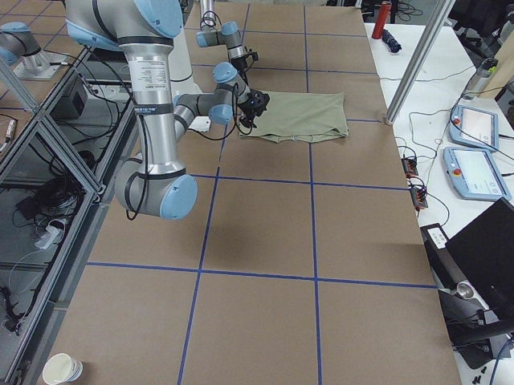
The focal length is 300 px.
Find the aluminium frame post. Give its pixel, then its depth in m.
(442, 12), 1.012 m
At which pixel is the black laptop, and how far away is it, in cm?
(483, 250), 87.5 cm
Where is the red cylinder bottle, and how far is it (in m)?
(383, 12), 1.954 m
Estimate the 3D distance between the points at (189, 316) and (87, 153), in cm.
182.0
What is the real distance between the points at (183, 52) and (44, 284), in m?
1.520
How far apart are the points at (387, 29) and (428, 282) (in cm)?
188.3
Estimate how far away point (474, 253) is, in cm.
91.0
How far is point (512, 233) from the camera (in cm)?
77.2
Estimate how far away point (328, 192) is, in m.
1.212
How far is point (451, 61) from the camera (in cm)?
194.0
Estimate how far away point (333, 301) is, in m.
0.960
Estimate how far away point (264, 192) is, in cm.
120.9
